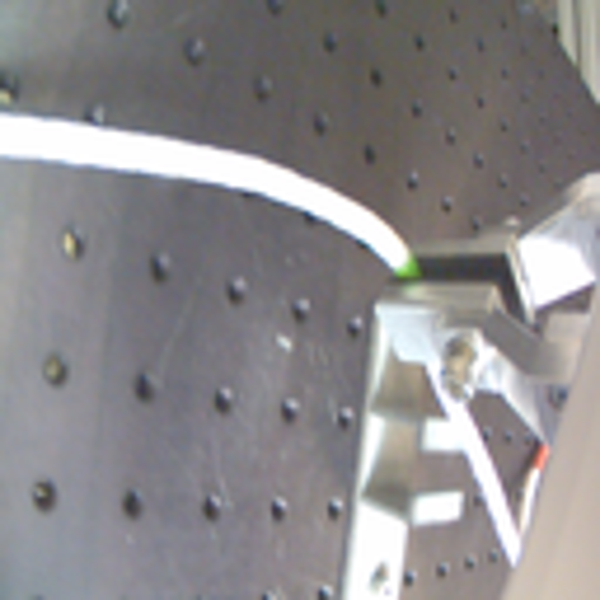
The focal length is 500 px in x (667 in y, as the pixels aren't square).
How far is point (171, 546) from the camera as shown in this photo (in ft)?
0.433

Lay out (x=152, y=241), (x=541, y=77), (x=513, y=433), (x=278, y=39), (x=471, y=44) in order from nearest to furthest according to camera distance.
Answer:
1. (x=152, y=241)
2. (x=278, y=39)
3. (x=471, y=44)
4. (x=513, y=433)
5. (x=541, y=77)

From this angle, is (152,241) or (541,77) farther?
(541,77)

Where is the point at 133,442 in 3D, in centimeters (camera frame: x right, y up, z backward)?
(-4.3, -2.8, -12.6)

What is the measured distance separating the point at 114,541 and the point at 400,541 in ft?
0.368

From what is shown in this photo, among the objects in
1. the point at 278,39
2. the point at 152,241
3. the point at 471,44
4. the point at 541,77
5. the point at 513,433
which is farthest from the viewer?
the point at 541,77

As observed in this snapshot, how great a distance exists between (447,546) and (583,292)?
18.7 centimetres

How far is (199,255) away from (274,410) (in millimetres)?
43

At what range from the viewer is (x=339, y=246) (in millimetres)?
169

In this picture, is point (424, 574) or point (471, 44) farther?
point (471, 44)

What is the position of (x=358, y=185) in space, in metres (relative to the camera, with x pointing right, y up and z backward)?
(0.022, 0.032, -0.175)

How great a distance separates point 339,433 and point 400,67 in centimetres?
11.0

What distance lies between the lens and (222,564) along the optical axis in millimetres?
142

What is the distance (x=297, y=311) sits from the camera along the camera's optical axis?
0.527ft

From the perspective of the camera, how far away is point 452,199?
0.210m

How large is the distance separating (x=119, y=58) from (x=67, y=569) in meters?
0.102

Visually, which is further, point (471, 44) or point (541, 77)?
point (541, 77)

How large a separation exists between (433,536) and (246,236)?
13.2 centimetres

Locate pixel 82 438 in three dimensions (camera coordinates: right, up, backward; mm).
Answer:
(-54, -26, -117)

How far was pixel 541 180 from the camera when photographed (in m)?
0.266

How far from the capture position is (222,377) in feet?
0.468

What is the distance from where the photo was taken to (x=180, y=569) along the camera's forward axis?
5.25 inches

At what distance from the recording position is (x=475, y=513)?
0.225 metres
